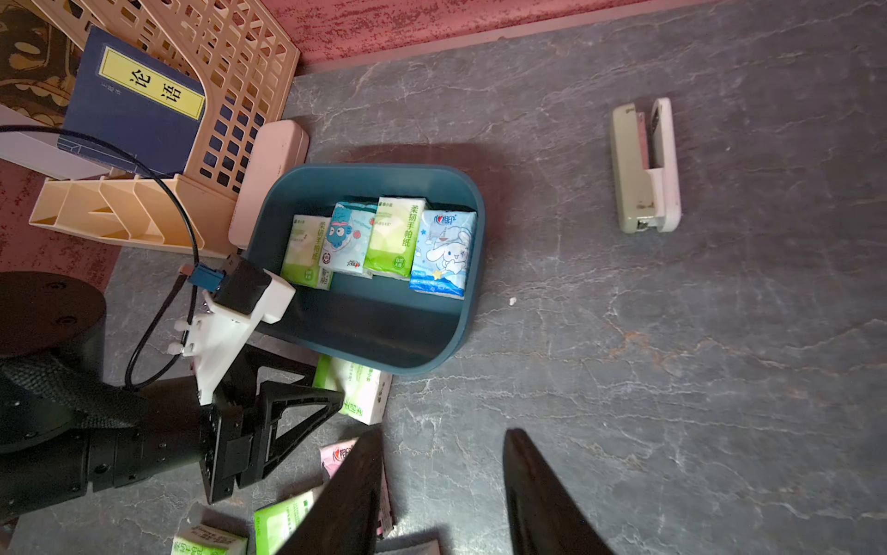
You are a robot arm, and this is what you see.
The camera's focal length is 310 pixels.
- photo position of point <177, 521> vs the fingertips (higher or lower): lower
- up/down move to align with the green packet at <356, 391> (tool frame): down: 129 millimetres
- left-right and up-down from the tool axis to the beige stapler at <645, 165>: right: 163 millimetres; up: 48 millimetres
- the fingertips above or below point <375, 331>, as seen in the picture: below
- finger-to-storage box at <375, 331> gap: 231 millimetres
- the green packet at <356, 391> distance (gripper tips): 208 millimetres
